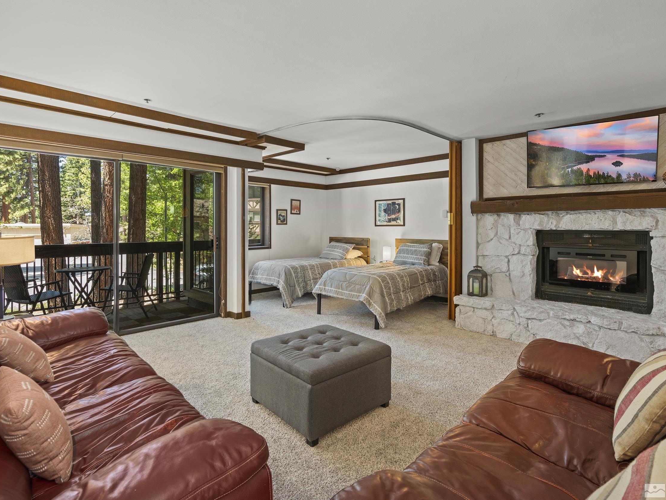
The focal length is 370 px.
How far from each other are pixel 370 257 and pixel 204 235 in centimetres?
348

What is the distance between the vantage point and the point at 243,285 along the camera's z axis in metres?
5.13

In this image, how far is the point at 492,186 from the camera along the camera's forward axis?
4764 millimetres

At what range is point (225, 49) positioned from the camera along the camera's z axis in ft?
8.04

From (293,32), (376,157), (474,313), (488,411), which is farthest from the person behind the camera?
(376,157)

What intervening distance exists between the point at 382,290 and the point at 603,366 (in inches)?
118

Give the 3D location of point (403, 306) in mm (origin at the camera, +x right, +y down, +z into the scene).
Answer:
(941, 755, 4993)

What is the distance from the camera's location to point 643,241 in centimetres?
382

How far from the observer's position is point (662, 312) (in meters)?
3.65

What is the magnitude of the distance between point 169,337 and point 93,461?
3126mm

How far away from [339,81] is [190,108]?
1.60 metres

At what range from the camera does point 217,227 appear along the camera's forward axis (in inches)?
200

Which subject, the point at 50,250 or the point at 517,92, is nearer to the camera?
the point at 517,92

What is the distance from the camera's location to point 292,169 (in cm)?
734

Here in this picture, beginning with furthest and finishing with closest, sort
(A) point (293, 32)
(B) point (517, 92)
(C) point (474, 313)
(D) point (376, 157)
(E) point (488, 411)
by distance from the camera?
(D) point (376, 157) → (C) point (474, 313) → (B) point (517, 92) → (A) point (293, 32) → (E) point (488, 411)

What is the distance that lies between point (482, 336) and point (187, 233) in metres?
3.86

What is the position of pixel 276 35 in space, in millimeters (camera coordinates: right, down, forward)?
(-346, -1316, 2283)

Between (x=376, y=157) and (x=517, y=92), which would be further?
(x=376, y=157)

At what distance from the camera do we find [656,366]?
134 cm

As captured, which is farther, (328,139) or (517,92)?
(328,139)

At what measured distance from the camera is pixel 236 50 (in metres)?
2.47

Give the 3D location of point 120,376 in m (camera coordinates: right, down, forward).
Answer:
(-1.11, 0.66, 1.93)

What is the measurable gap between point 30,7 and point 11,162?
266cm
